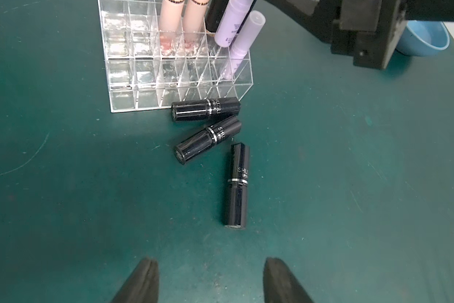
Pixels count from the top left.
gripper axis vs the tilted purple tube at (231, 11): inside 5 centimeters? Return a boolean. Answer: false
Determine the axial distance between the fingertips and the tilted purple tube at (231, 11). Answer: 15.3 centimeters
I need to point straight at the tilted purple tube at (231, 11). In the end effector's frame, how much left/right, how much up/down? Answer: right: 1.6 centimeters / up: 8.1 centimeters
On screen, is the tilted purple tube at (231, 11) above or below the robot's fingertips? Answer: above
